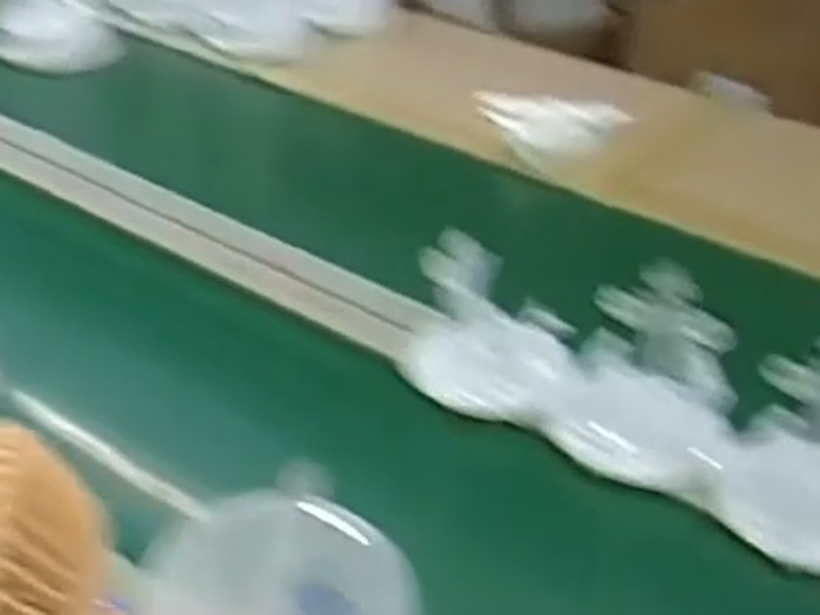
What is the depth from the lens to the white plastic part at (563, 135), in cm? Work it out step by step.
Opposite edges: (476, 106), (633, 119)
Physical size across the view ≈ 18.5 cm
Size in the image = √((633 - 476)² + (119 - 106)²) = 158 px
Focal length ≈ 1150 px
Distance from the camera = focal length · physical size / size in the image = 1150 · 18.5 / 158 = 134.7 cm
